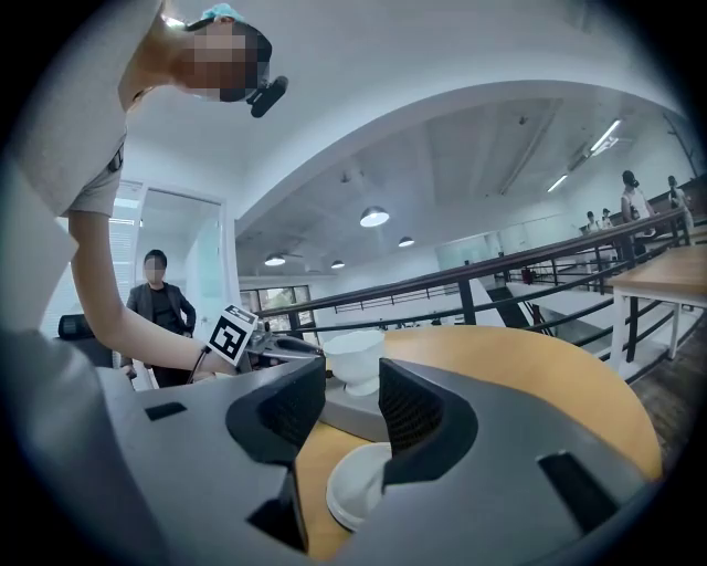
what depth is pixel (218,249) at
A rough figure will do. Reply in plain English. Approximately 1.6m.
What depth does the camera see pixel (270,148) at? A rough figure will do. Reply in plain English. Somewhere near 1.6m.
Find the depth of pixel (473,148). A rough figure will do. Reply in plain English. Its depth is about 2.6m.
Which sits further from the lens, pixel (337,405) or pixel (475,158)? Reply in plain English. My answer is pixel (475,158).
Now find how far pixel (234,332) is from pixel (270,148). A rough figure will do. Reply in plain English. It comes to 2.3m.
